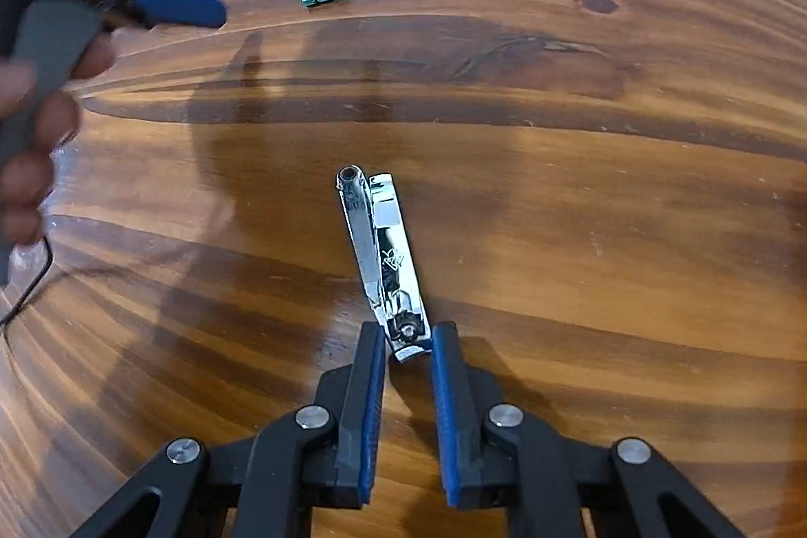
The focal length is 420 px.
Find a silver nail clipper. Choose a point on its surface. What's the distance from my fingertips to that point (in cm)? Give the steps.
Where the fingertips would meet: at (408, 343), depth ≈ 12.9 cm
Silver nail clipper: at (381, 246), depth ≈ 14.2 cm
Ahead = object depth - fingertip depth = 14.2 - 12.9 = 1.3 cm
Right of the fingertips ≈ -0.9 cm
Down from the fingertips ≈ -3.0 cm
Total distance = sqrt(ahead^2 + right^2 + down^2) = sqrt(1.3^2 + (-0.9)^2 + (-3.0)^2) = 3.4 cm
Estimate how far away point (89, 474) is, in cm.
13.8
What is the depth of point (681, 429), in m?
0.10
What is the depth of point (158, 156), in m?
0.20
